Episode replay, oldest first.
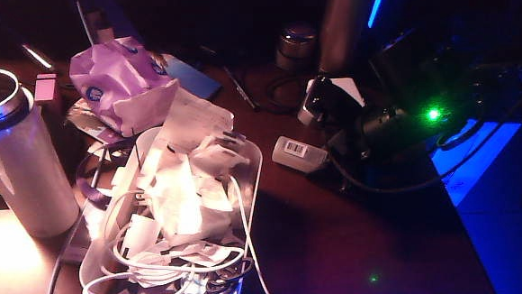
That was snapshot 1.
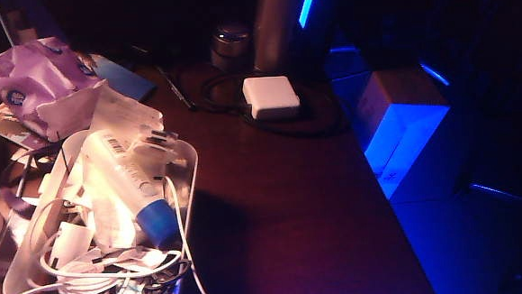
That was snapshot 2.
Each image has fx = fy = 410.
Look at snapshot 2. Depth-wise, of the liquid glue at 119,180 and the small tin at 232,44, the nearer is the liquid glue.
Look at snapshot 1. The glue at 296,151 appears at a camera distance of 0.573 metres.
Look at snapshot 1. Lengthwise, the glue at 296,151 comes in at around 0.075 metres.
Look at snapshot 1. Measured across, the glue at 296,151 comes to 0.038 metres.
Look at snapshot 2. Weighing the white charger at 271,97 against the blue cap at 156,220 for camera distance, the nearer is the blue cap.
